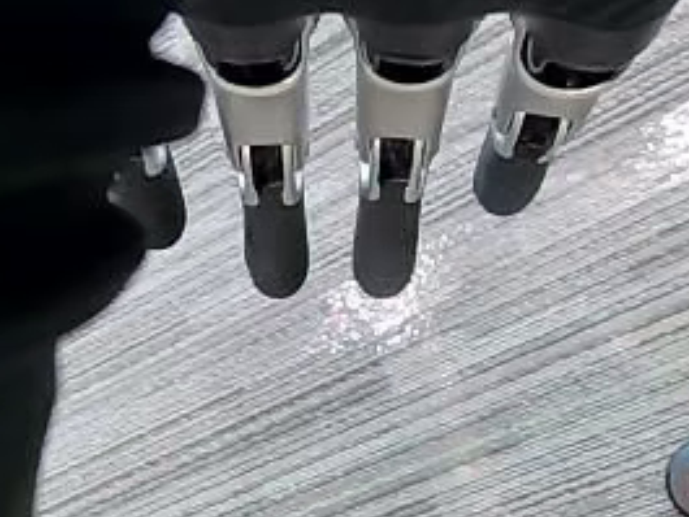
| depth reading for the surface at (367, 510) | 60.1 cm. |
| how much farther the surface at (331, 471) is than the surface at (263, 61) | 50.9 cm. |
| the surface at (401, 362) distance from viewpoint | 60.6 cm. |
